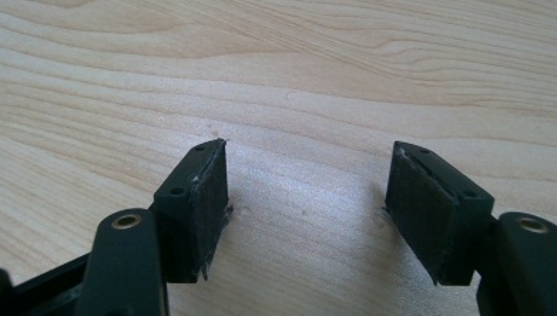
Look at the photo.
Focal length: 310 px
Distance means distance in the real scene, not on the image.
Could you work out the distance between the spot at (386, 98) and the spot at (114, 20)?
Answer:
13.7cm
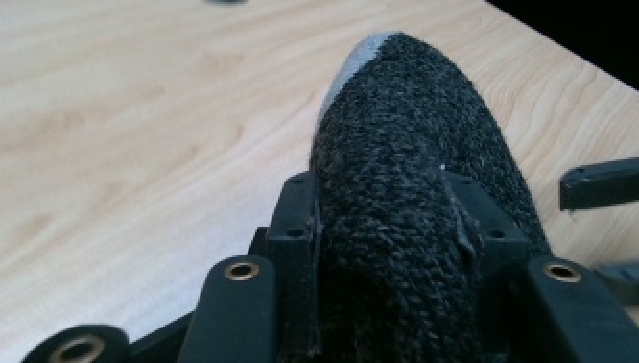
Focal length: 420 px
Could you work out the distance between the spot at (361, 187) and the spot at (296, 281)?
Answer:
2.4cm
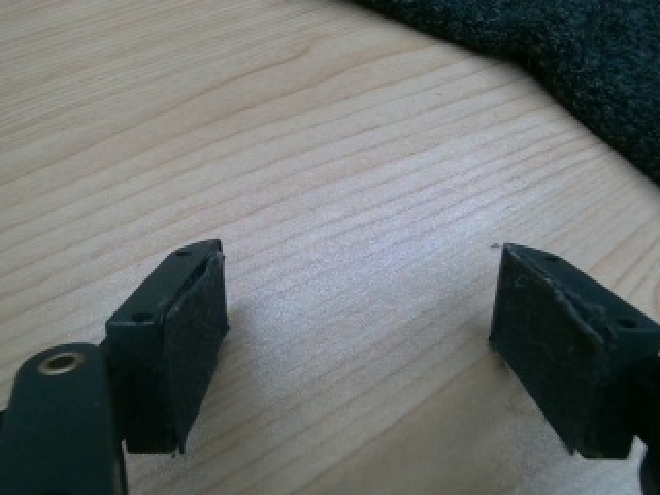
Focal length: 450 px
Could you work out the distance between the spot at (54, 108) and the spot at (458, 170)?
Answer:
16.9cm
